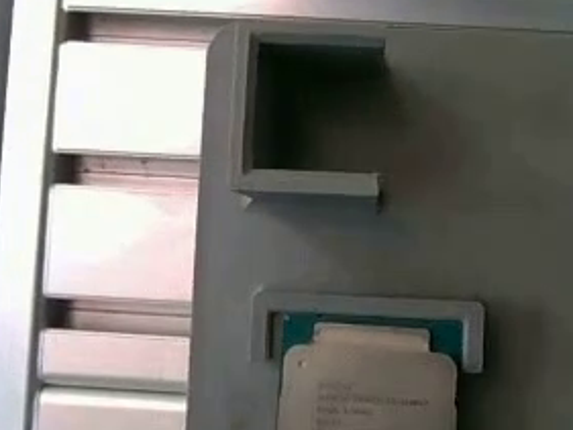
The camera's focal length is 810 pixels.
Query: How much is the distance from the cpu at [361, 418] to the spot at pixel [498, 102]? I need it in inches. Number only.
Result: 4
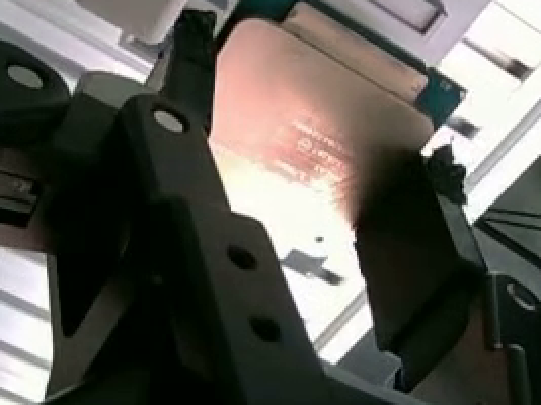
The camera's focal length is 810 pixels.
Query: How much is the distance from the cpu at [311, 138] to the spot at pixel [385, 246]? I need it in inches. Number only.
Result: 1
